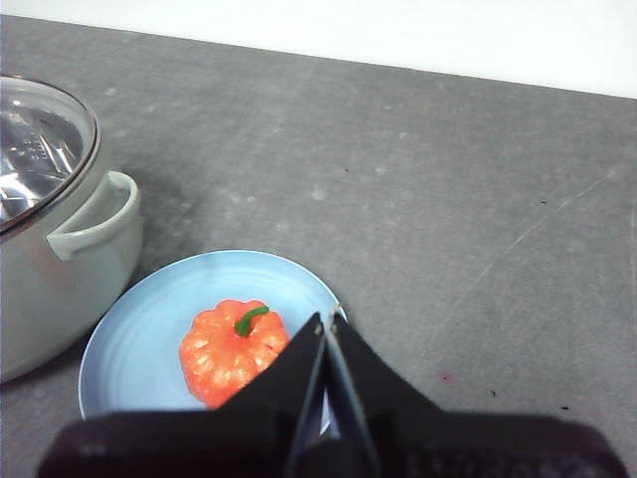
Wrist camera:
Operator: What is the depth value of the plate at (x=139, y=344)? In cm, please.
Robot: About 36.3 centimeters from the camera.
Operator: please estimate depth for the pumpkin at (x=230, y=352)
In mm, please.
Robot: 301 millimeters or so.
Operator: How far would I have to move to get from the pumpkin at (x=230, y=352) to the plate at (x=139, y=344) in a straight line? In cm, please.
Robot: approx 10.6 centimeters
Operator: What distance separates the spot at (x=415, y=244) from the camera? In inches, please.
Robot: It's 17.9 inches away.
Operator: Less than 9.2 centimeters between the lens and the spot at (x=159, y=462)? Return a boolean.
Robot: true
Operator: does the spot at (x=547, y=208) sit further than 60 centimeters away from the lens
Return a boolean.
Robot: false
